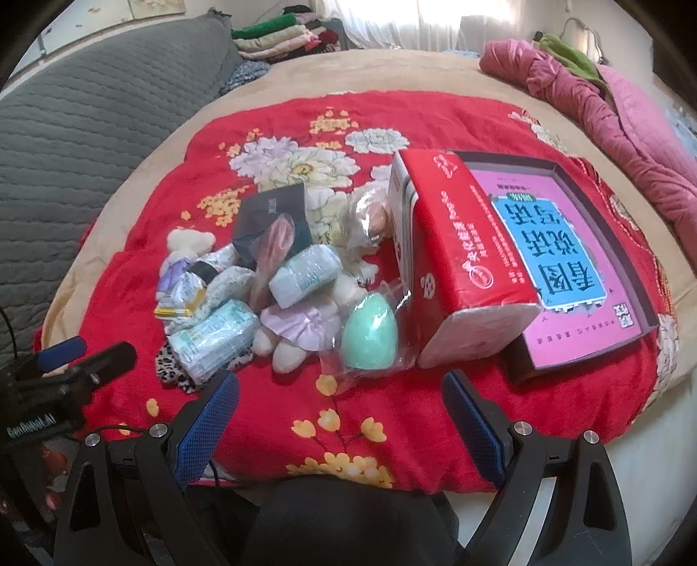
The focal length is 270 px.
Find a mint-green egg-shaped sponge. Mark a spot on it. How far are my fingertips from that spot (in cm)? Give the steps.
Where the fingertips would meet: pixel (345, 372), depth ≈ 12.9 cm
Mint-green egg-shaped sponge: pixel (370, 331), depth ≈ 18.3 cm
Forward = object depth − fingertip depth = 18.3 − 12.9 = 5.4 cm
Right of the fingertips ≈ 1.7 cm
Down from the fingertips ≈ -1.4 cm
Total distance = √(forward² + right² + down²) = √(5.4² + 1.7² + (-1.4)²) = 5.8 cm
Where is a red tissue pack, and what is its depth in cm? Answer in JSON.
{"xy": [453, 265], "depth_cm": 15.1}
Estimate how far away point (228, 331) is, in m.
0.203
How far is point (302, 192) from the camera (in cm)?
25.5
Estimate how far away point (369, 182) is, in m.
0.333
